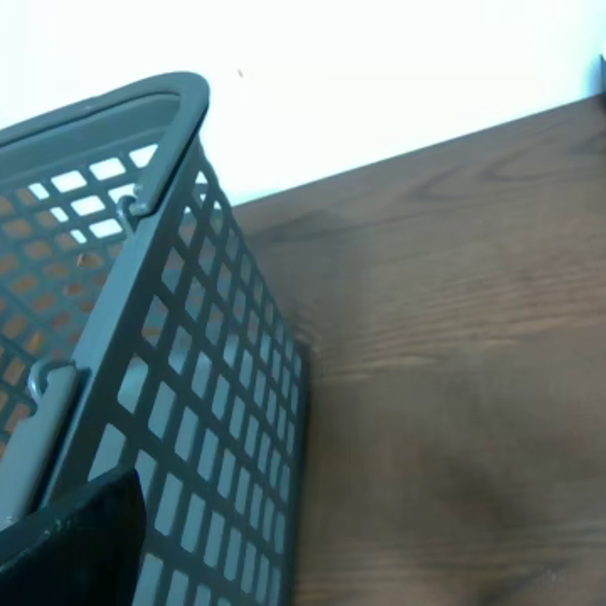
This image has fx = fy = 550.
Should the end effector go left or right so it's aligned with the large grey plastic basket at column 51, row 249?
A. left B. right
A. left
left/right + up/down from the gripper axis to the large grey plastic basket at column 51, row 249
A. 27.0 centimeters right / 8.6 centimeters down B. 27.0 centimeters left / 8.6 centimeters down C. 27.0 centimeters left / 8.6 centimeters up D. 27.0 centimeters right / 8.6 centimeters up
B. 27.0 centimeters left / 8.6 centimeters down
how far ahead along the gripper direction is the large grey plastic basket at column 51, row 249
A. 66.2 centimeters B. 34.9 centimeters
B. 34.9 centimeters
